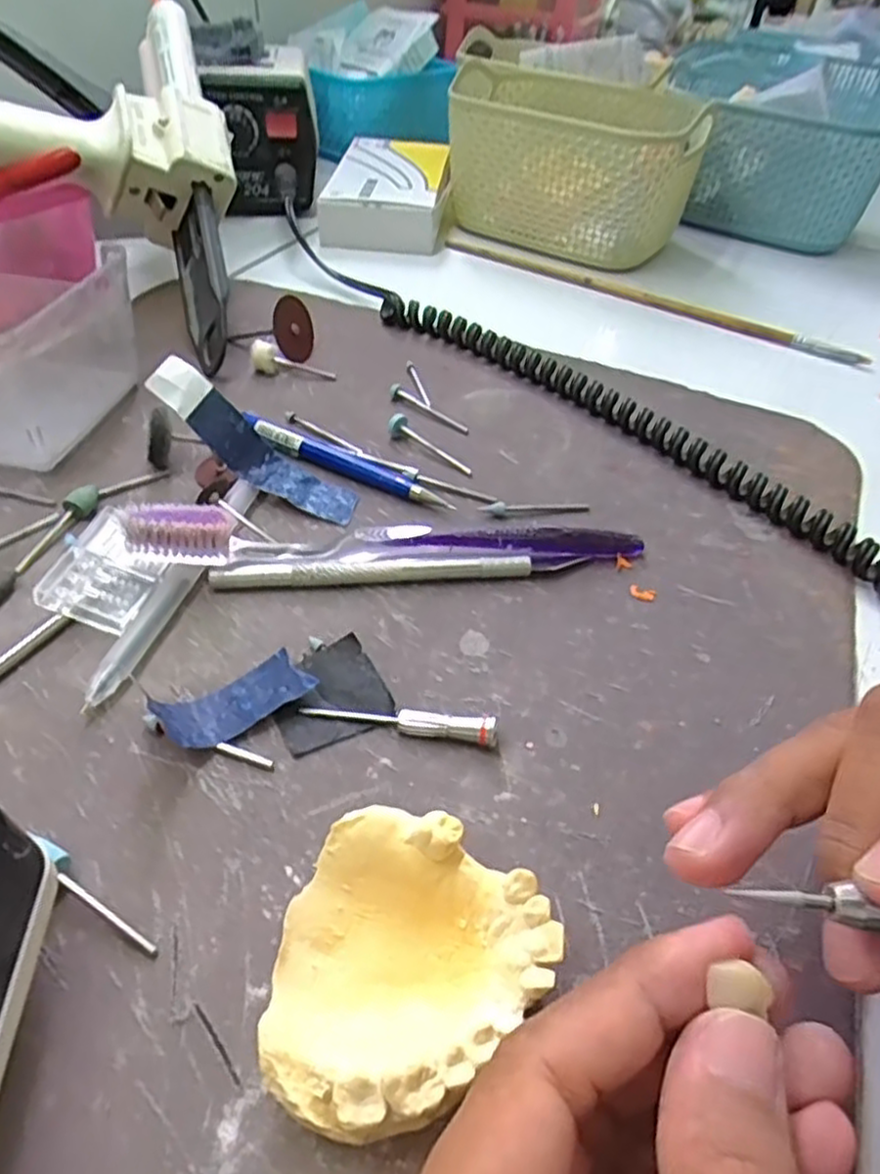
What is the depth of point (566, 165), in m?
0.466
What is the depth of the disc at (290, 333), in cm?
36.9
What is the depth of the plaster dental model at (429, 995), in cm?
16.3
